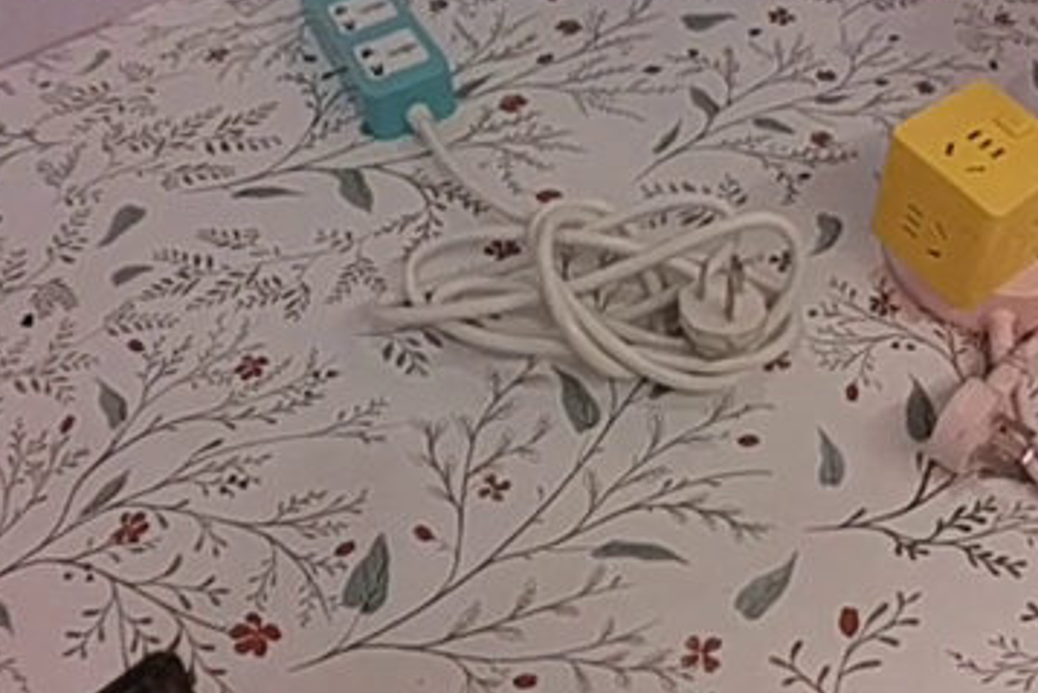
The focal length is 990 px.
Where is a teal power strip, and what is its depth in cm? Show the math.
Position in the image: (360, 18)
Edge pixels: (331, 66), (416, 17)
Apparent size = √((416 - 331)² + (66 - 17)²) = 98 px
True size ≈ 5.5 cm
Depth = focal length × true size / apparent size = 990 × 5.5 / 98 = 55.6 cm
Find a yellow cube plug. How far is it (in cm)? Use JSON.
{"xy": [981, 175], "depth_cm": 35.9}
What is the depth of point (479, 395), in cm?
40.3
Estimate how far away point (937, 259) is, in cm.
38.6
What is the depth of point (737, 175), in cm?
48.7
